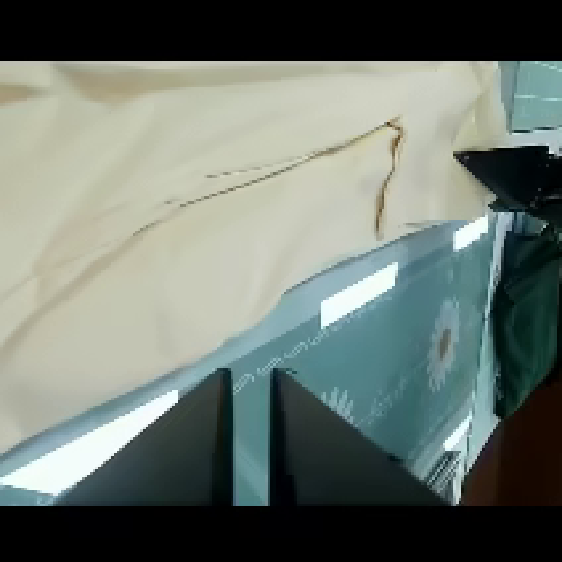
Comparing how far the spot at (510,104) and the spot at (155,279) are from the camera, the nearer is the spot at (155,279).
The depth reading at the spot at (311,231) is forty-three centimetres.
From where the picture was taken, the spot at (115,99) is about twenty-seven centimetres away.
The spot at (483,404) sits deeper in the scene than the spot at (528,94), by eighteen centimetres.
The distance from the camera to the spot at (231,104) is thirty-four centimetres.
